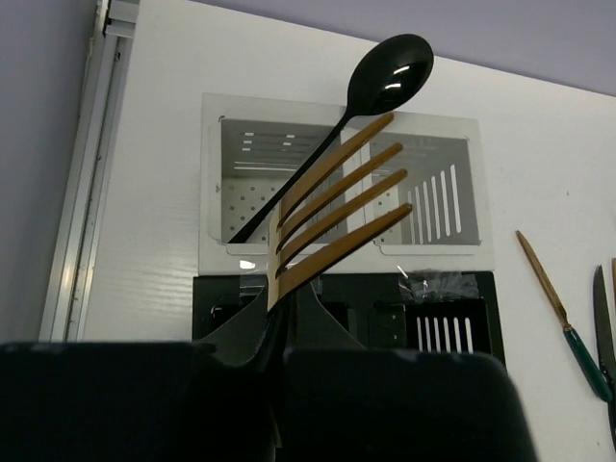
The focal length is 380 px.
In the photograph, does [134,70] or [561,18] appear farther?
[561,18]

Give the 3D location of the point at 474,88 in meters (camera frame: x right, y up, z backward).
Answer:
(0.196, 0.169, -0.435)

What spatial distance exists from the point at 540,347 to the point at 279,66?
15.62 inches

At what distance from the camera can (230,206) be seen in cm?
31.6

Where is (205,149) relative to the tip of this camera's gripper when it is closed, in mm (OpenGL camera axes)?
(-51, 65, -63)

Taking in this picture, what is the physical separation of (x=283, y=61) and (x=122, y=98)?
15.9 cm

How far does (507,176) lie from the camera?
0.422 m

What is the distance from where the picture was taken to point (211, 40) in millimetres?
368

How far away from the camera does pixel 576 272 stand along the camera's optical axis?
1.376ft

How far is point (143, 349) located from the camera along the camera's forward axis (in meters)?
0.033

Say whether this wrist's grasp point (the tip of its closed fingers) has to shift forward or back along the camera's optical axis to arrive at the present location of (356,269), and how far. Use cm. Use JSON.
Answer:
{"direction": "forward", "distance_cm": 7.3}

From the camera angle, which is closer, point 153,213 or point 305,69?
point 153,213

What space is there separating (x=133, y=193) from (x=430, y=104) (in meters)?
0.321

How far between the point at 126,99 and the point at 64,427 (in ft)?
1.205

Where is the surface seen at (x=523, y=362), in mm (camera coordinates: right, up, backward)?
(222, -132, -382)

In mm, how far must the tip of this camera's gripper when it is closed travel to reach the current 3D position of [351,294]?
78

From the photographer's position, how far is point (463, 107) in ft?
1.396

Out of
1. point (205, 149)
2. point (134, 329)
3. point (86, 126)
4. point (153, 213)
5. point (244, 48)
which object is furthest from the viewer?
point (244, 48)

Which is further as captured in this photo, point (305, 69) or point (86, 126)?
point (305, 69)

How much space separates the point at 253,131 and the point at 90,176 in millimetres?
193

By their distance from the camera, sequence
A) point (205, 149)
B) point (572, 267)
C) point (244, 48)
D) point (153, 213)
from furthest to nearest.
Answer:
point (572, 267) > point (244, 48) > point (153, 213) > point (205, 149)

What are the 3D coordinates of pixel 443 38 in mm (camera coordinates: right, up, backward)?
(151, 214, -412)

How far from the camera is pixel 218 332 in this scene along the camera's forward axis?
0.086 metres

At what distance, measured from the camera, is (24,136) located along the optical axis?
0.919 feet

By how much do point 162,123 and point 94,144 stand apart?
67 millimetres

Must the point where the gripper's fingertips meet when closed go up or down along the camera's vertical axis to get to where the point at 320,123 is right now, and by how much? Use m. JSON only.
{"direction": "up", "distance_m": 0.086}

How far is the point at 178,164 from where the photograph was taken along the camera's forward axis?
0.338 meters
